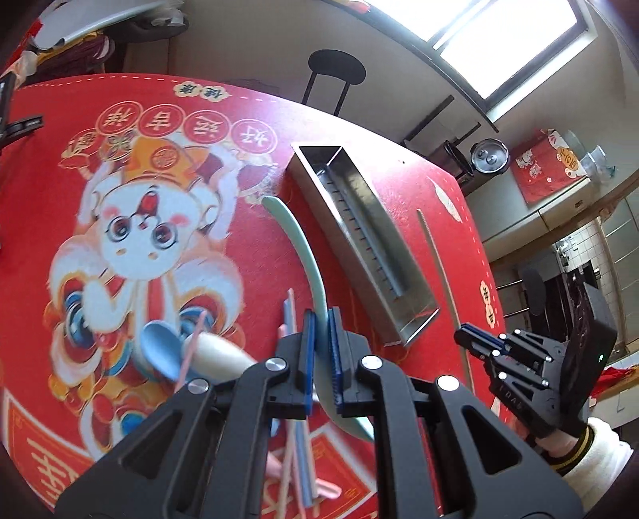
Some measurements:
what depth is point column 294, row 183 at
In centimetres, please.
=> 32.5
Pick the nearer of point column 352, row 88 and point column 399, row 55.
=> point column 399, row 55
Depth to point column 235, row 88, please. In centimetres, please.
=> 35.6
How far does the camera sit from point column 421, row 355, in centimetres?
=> 31.2
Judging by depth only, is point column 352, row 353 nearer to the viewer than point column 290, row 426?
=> Yes.
